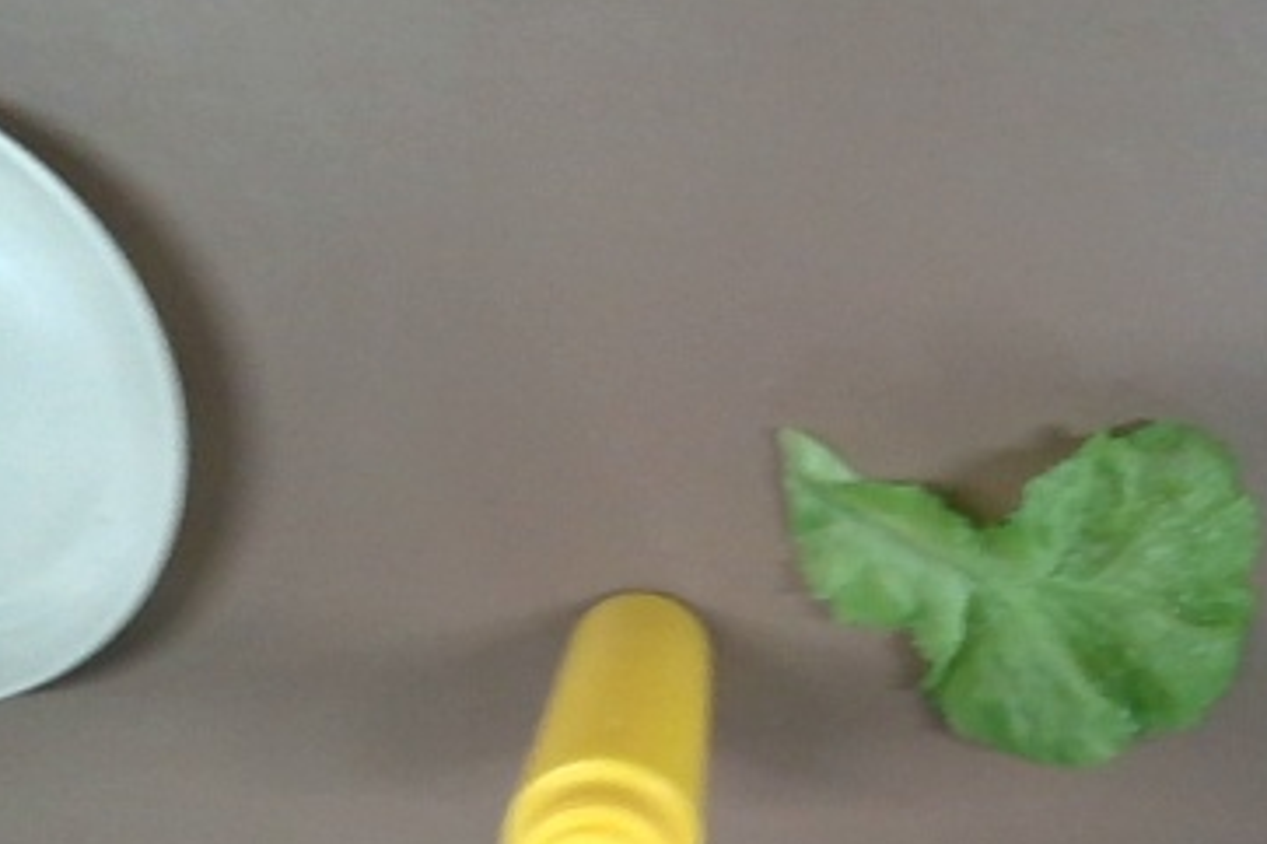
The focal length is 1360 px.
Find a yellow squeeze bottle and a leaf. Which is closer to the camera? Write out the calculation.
Yellow squeeze bottle: pixel (607, 810), depth ≈ 32.0 cm
Leaf: pixel (1079, 628), depth ≈ 44.9 cm
Depths: 32.0 < 44.9
Answer: yellow squeeze bottle
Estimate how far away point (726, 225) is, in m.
0.41
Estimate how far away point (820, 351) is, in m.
0.43
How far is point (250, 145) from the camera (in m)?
0.40
